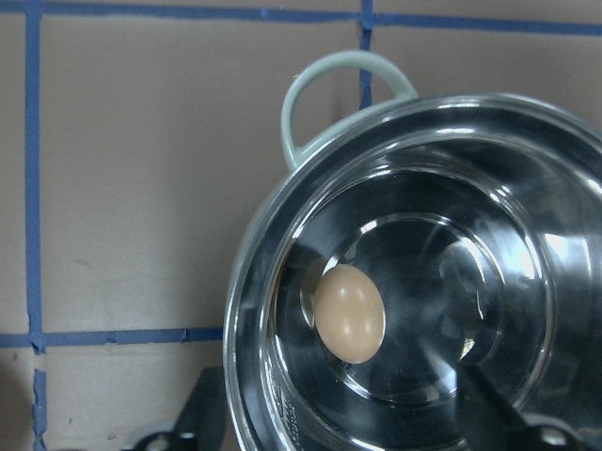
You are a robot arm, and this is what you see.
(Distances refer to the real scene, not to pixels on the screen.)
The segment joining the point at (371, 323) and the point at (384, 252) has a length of 5.3 cm.
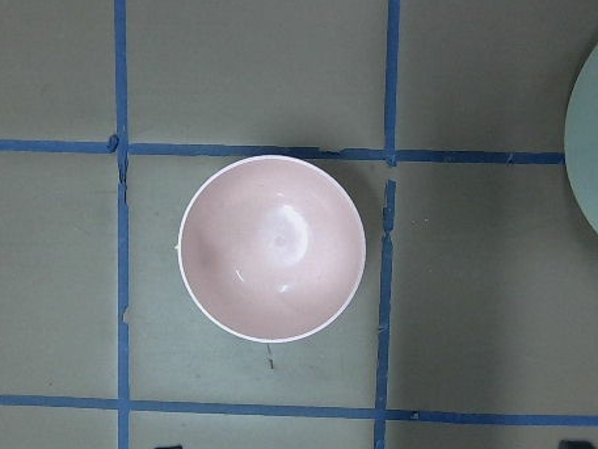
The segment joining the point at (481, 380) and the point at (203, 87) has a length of 36.4 cm.
